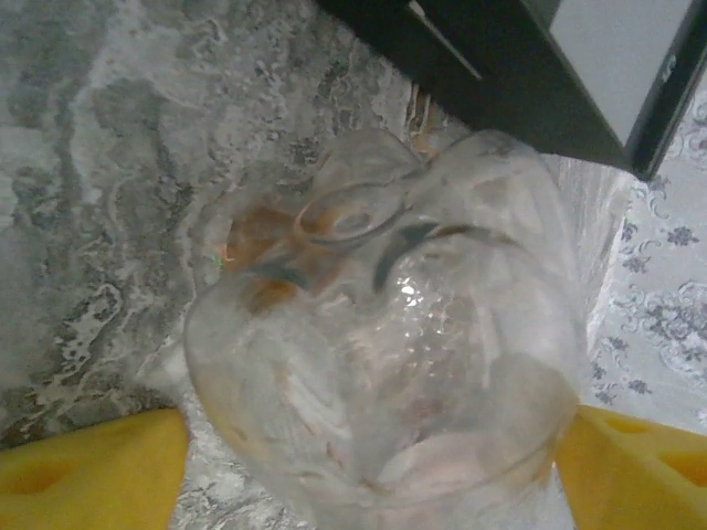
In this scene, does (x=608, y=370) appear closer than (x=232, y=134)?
No

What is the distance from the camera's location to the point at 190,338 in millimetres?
82

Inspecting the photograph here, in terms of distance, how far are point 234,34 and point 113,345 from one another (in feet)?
0.193

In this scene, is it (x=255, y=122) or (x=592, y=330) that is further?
(x=592, y=330)

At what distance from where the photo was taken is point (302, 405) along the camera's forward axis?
68 millimetres

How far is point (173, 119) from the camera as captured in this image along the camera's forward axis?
0.072 m

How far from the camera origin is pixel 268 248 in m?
0.081

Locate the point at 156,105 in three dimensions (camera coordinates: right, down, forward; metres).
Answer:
(-0.033, -0.026, 0.069)

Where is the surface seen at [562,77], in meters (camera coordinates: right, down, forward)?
(0.033, -0.031, 0.070)

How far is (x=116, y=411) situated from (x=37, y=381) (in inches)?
0.61

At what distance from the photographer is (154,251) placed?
0.077m

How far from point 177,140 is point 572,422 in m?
0.089

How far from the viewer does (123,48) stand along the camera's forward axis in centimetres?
6.4

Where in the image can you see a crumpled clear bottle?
(387, 331)

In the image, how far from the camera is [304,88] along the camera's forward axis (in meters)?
0.084

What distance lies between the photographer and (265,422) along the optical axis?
0.070 meters

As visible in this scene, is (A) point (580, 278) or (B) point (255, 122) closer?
(B) point (255, 122)

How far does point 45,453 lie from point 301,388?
0.145ft
